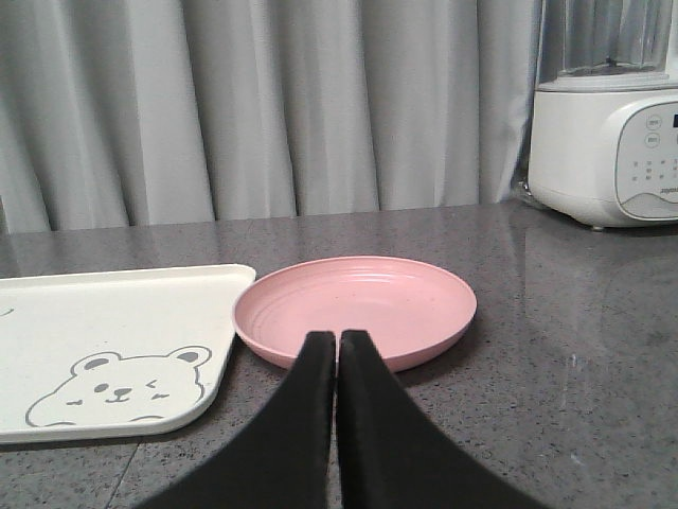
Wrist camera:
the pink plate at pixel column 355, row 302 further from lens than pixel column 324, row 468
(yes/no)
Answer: yes
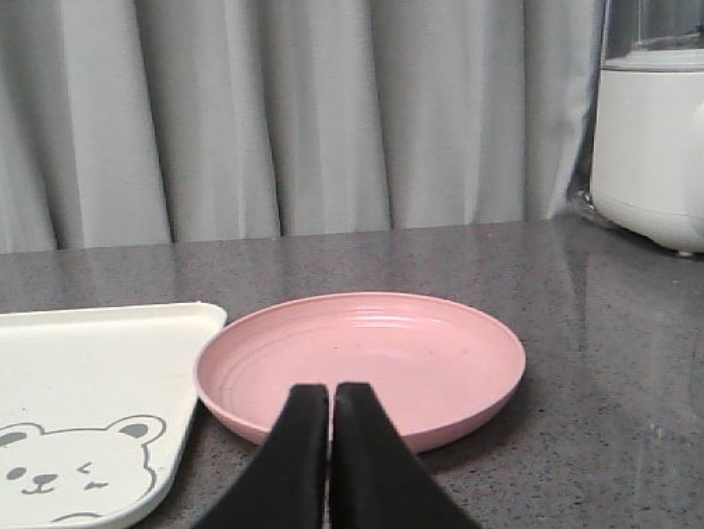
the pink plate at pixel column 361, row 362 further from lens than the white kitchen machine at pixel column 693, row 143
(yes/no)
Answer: no
